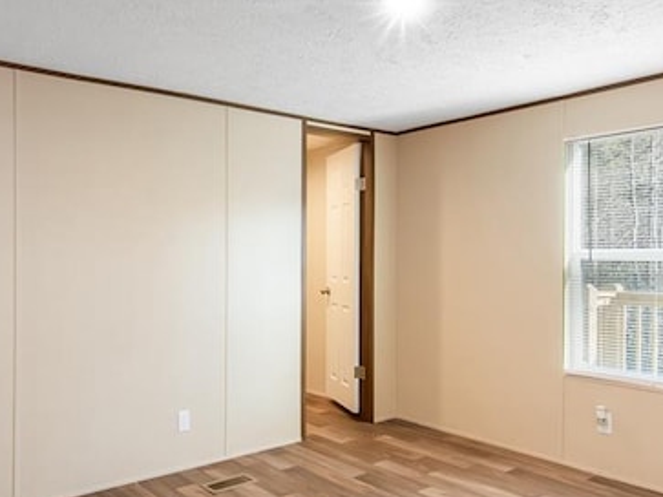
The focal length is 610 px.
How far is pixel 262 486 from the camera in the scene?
344 cm

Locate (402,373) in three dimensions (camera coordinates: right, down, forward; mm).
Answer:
(547, 1008, 5015)

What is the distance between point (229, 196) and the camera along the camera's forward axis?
3.92 m

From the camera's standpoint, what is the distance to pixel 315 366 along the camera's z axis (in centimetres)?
571

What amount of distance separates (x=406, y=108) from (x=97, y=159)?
2.07 meters

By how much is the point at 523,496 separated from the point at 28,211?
306cm

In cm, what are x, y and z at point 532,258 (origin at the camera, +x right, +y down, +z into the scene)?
(128, 7, 423)

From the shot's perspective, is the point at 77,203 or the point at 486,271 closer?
the point at 77,203

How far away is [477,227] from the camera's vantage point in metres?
4.53

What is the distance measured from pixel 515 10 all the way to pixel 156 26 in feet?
4.83

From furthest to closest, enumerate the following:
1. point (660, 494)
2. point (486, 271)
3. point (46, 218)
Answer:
point (486, 271), point (660, 494), point (46, 218)

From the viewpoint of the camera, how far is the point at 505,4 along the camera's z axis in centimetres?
255

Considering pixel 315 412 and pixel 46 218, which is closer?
pixel 46 218

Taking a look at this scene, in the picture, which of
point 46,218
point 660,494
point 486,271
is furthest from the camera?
point 486,271

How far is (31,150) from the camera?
3.00 metres

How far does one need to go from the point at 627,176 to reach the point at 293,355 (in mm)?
2341

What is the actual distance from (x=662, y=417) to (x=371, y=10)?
2745mm

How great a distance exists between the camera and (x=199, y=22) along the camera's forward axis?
2563mm

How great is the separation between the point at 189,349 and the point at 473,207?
2.26 meters

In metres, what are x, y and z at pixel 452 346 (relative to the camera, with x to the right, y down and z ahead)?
(0.86, 0.73, 4.68)

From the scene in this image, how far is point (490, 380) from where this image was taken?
175 inches

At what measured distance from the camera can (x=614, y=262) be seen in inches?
155

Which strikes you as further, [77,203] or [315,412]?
[315,412]
